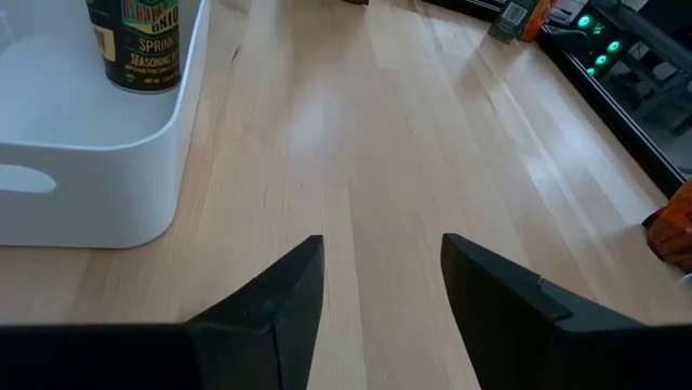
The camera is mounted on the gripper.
The range from the camera to point (114, 178) is 6 in.
The range from the camera to point (510, 157) is 14 in.
The range from the camera to point (155, 29) is 9 in.
The range from the camera to point (368, 215) is 10 in.
The range from the camera to point (427, 238) is 10 in.
